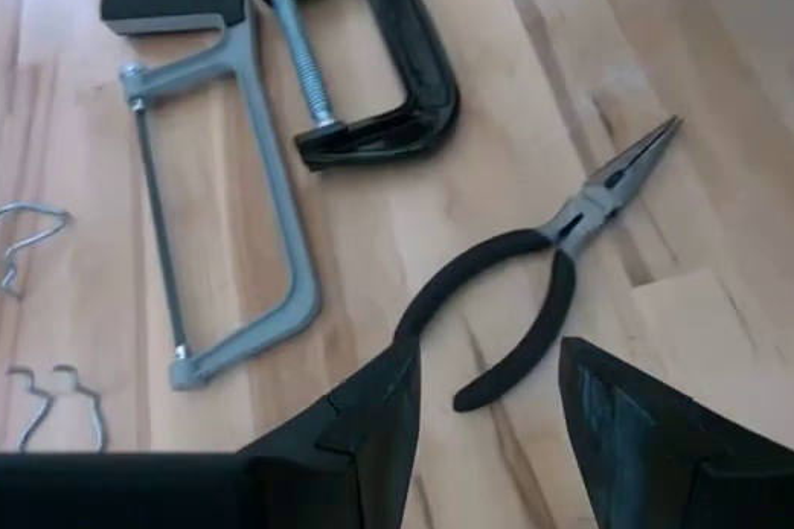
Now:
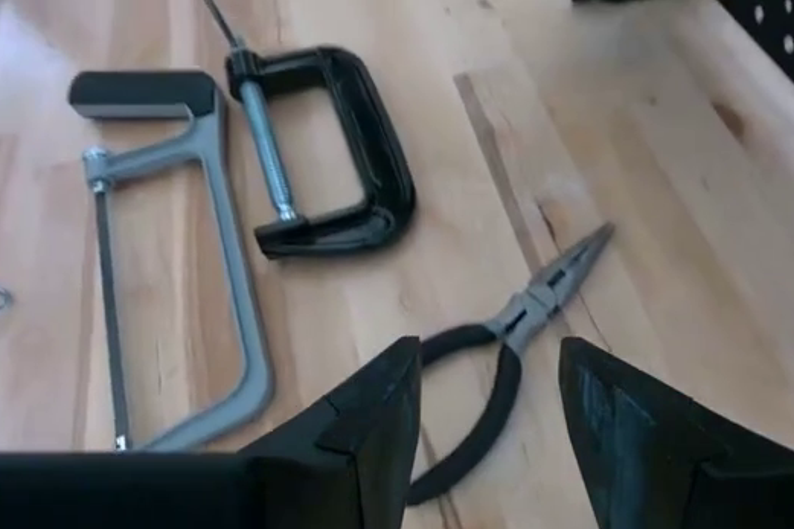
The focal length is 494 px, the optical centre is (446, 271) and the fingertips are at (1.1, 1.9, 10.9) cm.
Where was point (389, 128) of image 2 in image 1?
[429, 24]
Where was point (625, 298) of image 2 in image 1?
[692, 198]
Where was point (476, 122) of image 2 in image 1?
[524, 12]
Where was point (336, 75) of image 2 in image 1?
out of view
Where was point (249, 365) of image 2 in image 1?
[295, 278]
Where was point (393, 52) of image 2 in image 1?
out of view
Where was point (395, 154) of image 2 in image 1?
[437, 52]
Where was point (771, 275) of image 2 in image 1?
out of view
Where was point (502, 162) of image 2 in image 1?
[554, 56]
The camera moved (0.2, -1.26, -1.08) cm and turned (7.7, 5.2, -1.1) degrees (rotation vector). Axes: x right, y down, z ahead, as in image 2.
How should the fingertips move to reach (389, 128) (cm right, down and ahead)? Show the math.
Same point in image 1: (429, 24)
Lens distortion: small
Without the rotation = (429, 24) rotated by (-7.7, -5.2, 1.1) degrees = (390, 100)
Disparity in y = 100 − 128 = -28 px
Pixels from centre = 100 − 271 = -171 px
Depth = (focal length × move down − pixels from centre × move ahead) / disparity = (494 × (-1.26) − (-171) × (-1.08)) / (-28) = (-622.44 − 184.68) / (-28) = -807.12 / (-28) = 28.8 cm
Right of the camera = (x − centre x) × depth / focal length = (389 − 446) × 28.8 / 494 = -3.3 cm
Down from the camera = (y − centre y) × depth / focal length = (128 − 271) × 28.8 / 494 = -8.3 cm
From the fingertips = (right, down, depth) − fingertips = (-3.3, -8.3, 28.8) − (1.1, 1.9, 10.9) = (-4.4, -10.2, 17.9) cm
Between the fingers? no
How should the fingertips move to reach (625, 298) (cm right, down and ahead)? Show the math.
Same point in image 1: (692, 198)
Lens distortion: small
Without the rotation = (692, 198) rotated by (-7.7, -5.2, 1.1) degrees = (637, 271)
Disparity in y = 271 − 298 = -27 px
Pixels from centre = 271 − 271 = 0 px
Depth = (focal length × move down − pixels from centre × move ahead) / disparity = (494 × (-1.26) − 0 × (-1.08)) / (-27) = (-622.44 − 0) / (-27) = -622.44 / (-27) = 23.1 cm
Right of the camera = (x − centre x) × depth / focal length = (625 − 446) × 23.1 / 494 = 8.4 cm
Down from the camera = (y − centre y) × depth / focal length = (298 − 271) × 23.1 / 494 = 1.3 cm
From the fingertips = (right, down, depth) − fingertips = (8.4, 1.3, 23.1) − (1.1, 1.9, 10.9) = (7.3, -0.6, 12.2) cm
Between the fingers? no
